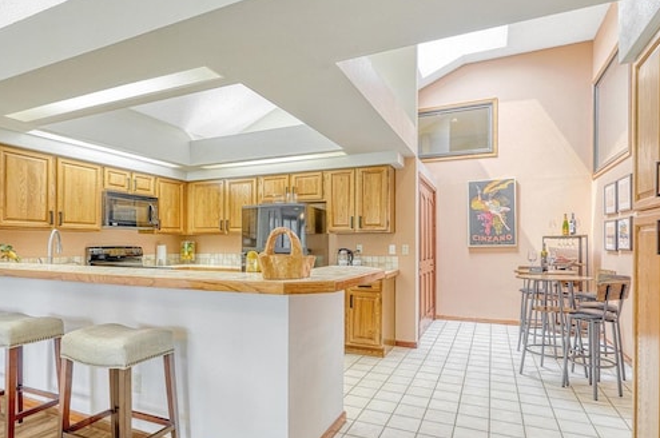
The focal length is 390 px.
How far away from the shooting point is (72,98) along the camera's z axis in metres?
2.80

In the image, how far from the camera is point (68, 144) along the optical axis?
3.91 m

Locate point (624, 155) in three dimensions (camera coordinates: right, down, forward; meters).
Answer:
(3.07, -0.65, 4.35)

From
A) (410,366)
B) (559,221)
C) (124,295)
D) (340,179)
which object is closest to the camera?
(124,295)

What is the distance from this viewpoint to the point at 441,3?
5.81 feet

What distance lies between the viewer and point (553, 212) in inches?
229

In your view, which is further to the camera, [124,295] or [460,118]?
[460,118]

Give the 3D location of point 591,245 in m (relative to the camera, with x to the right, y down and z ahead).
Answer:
(3.54, 0.37, 5.55)

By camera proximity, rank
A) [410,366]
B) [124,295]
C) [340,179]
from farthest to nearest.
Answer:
1. [340,179]
2. [410,366]
3. [124,295]

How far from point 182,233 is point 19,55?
341 centimetres

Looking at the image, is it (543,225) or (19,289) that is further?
(543,225)

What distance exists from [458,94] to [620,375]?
4.60m

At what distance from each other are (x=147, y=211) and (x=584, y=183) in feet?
19.3

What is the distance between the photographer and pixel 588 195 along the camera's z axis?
5676 millimetres

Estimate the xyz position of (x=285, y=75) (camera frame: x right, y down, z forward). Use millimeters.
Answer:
(-275, -858, 2410)

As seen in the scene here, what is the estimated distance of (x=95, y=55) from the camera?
2.10 meters

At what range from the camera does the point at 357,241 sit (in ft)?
16.2

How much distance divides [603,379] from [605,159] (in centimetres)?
279

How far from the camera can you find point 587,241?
559 centimetres

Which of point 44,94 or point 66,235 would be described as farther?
point 66,235

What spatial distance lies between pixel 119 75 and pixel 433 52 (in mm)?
4883

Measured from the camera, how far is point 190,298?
2.13 meters

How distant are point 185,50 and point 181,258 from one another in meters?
4.25
